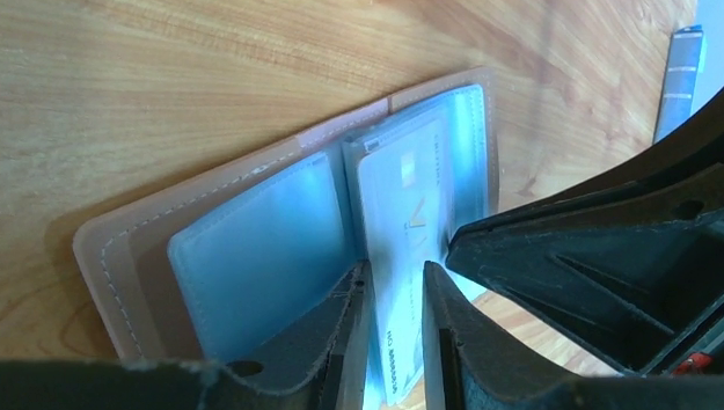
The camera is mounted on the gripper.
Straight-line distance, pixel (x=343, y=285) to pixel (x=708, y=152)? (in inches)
5.0 in.

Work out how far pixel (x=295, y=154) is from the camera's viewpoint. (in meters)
0.135 m.

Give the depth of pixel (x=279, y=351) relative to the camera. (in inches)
3.2 in.

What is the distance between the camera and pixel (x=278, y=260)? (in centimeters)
12.9 cm.

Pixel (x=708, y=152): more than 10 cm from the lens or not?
Yes.

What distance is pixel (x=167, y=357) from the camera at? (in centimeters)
11.6 cm.

